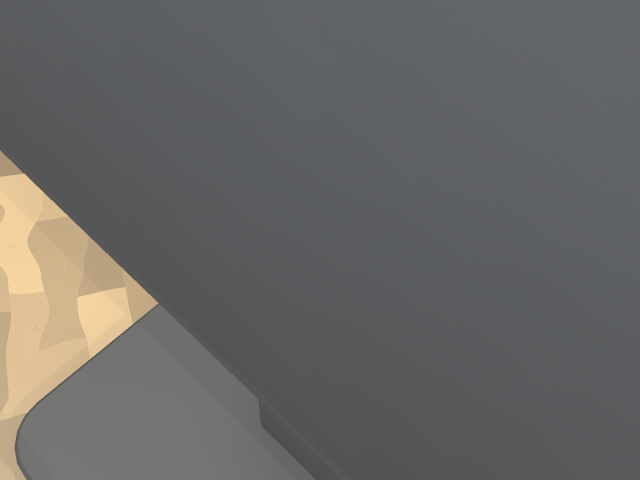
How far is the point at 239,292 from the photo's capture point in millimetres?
319

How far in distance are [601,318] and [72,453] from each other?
1.079 ft

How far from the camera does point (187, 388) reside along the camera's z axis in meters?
0.47

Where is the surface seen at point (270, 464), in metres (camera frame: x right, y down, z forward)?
(-0.022, 0.100, 0.447)

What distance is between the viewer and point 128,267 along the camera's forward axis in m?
0.41

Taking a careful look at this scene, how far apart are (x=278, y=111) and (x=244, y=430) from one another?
0.874 ft

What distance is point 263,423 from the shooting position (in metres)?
0.45

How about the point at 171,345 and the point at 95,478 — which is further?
the point at 171,345

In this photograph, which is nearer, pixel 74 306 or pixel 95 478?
pixel 95 478

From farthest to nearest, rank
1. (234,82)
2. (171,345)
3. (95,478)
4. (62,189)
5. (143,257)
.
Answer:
(171,345), (95,478), (62,189), (143,257), (234,82)

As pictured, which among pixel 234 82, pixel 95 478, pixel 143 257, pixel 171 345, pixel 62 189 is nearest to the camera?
pixel 234 82

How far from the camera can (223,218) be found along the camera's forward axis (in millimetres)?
286

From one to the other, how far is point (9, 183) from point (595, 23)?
1.493ft

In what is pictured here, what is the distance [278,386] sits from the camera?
1.163 ft

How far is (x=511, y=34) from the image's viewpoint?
14.5 cm

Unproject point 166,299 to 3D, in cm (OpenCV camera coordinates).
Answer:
(-6.1, 2.4, 39.5)

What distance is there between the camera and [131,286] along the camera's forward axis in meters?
0.51

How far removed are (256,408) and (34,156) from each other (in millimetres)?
151

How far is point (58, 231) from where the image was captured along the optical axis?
52.2 cm

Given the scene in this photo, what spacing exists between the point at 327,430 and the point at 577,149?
21.2 cm

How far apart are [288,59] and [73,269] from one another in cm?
33.8

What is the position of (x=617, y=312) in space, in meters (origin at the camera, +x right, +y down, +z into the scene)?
(0.050, 0.012, 0.169)

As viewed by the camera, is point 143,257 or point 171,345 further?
point 171,345
